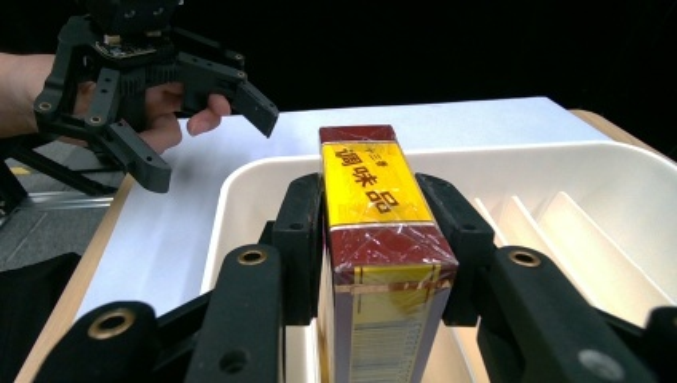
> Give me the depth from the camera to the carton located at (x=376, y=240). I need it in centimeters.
About 7.6 cm.
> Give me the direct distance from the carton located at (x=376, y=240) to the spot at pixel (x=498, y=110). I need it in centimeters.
About 40.0 cm.
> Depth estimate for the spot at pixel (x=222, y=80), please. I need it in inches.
About 9.0 in.
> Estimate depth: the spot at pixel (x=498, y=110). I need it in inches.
About 16.3 in.
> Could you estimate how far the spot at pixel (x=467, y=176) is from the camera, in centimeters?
About 19.7 cm.
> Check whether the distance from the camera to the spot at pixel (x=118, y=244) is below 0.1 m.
No.
